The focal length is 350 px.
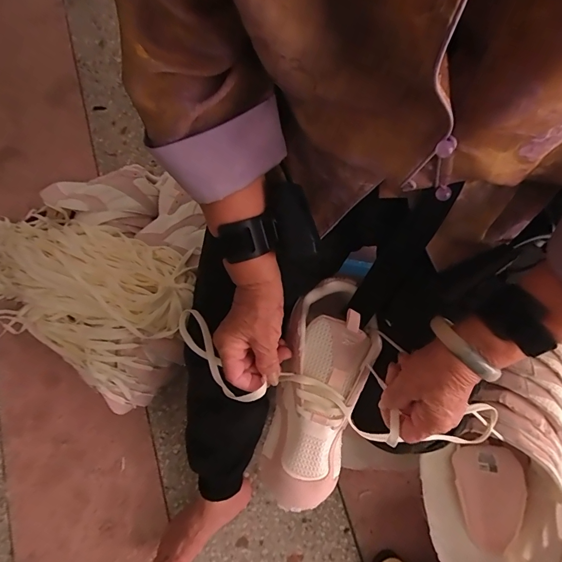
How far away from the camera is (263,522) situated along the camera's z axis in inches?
26.06

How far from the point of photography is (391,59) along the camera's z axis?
0.654 ft

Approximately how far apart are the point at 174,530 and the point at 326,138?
27.57 inches

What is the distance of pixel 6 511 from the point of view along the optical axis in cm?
67.7

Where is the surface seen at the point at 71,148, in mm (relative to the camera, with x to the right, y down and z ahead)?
(-587, -371, 992)

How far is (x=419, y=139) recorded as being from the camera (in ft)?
0.71

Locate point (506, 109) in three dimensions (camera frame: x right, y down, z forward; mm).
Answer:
(114, -86, 179)

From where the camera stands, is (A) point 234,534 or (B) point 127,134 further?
(B) point 127,134

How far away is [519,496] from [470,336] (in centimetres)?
31.6

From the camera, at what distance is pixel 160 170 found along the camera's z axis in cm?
87.9

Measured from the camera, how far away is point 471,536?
458 mm

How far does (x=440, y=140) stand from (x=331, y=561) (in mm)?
733

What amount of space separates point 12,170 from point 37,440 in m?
0.67

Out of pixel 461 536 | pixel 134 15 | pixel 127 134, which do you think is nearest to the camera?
pixel 134 15

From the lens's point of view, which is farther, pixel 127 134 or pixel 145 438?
pixel 127 134

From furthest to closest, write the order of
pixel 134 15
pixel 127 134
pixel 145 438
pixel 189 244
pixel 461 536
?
1. pixel 127 134
2. pixel 145 438
3. pixel 189 244
4. pixel 461 536
5. pixel 134 15

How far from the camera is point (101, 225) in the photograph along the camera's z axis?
66.3cm

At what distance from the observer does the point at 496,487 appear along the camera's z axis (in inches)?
18.27

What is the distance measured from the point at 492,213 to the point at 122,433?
739 millimetres

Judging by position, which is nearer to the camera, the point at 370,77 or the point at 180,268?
the point at 370,77

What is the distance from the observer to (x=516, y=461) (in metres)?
0.46

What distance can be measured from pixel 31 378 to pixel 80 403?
0.11m

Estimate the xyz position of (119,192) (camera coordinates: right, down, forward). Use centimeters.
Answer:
(-31.0, -17.1, 68.2)
